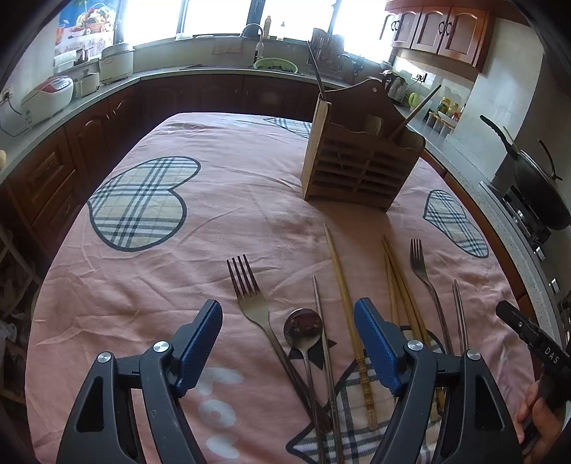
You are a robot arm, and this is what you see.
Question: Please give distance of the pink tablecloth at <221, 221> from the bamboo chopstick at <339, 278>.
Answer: around 14.5 centimeters

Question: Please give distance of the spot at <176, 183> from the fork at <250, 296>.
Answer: around 19.9 centimeters

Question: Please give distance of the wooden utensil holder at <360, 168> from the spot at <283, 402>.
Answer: around 27.5 centimeters

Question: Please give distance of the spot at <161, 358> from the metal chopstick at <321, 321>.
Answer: around 14.2 centimeters

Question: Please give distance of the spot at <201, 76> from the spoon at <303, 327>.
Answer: around 140.1 centimeters

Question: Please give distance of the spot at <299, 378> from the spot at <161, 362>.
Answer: around 12.7 centimeters

